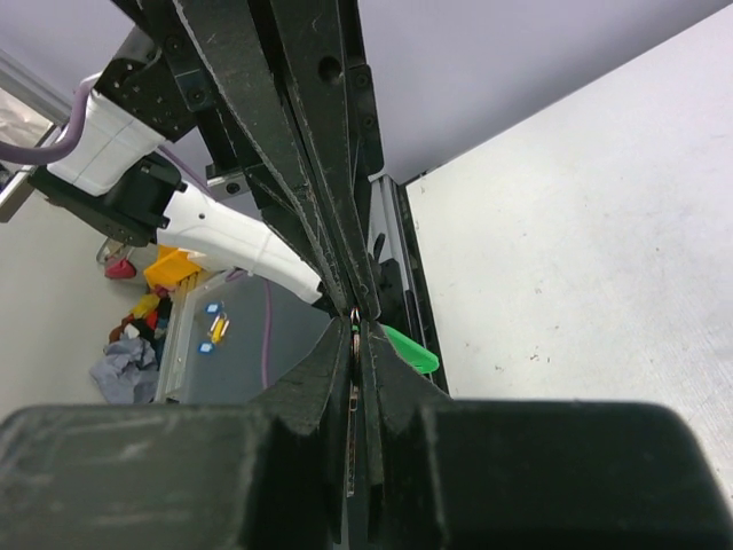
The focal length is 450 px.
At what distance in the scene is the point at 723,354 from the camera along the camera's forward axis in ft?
1.318

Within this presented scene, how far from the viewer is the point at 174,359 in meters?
0.915

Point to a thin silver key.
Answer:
[353,401]

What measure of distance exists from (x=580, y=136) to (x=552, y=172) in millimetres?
62

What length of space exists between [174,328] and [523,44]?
848mm

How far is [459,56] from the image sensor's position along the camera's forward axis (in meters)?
0.640

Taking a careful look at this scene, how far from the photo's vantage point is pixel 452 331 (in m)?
0.578

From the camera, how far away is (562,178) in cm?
59.0

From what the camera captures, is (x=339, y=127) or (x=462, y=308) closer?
(x=339, y=127)

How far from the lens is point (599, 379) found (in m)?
0.451

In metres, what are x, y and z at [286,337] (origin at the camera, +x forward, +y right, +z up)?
(0.751, -0.128, -0.106)

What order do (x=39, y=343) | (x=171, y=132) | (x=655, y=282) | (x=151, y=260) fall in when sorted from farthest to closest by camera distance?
(x=151, y=260) > (x=39, y=343) > (x=655, y=282) > (x=171, y=132)

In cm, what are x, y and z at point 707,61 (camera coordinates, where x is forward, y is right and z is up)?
(54.9, 42.2, 26.1)

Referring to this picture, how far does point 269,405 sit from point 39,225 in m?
2.862

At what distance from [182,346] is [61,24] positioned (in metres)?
0.587

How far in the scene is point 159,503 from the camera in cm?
2.9

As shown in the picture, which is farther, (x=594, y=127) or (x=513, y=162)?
(x=513, y=162)

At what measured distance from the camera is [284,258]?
52.1cm
